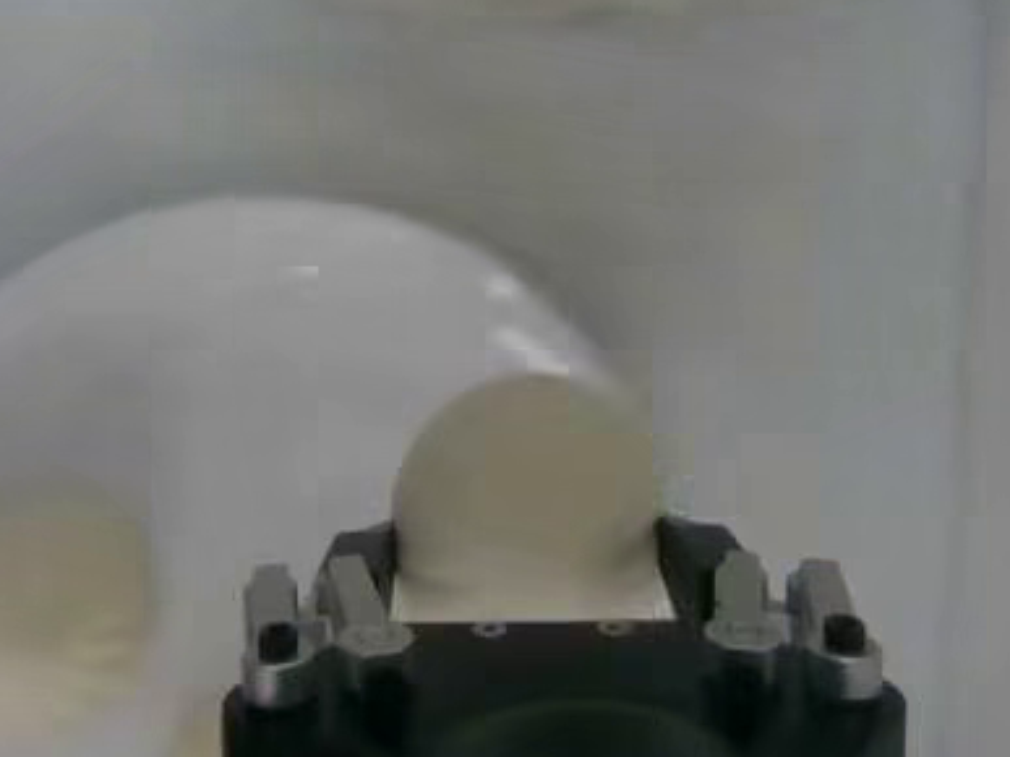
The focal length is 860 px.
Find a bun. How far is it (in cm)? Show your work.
Position in the image: (528, 494)
Opposite edges: (392, 505), (657, 490)
Apparent span = √((657 - 392)² + (505 - 490)²) = 265 px
Actual span ≈ 7.0 cm
Depth = focal length × actual span / apparent span = 860 × 7.0 / 265 = 22.7 cm
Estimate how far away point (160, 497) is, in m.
0.308
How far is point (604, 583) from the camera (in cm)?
22.3
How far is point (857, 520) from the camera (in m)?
0.409
